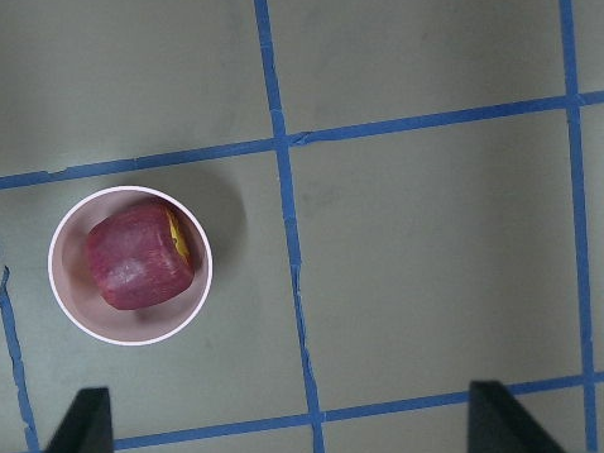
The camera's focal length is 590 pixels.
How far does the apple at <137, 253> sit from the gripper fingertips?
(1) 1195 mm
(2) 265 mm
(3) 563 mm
2
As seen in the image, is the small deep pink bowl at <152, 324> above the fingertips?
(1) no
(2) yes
2
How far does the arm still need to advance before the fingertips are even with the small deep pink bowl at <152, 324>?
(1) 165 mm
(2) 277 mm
2
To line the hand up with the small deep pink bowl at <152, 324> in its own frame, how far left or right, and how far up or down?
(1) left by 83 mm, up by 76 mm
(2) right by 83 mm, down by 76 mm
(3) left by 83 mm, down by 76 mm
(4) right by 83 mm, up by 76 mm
3
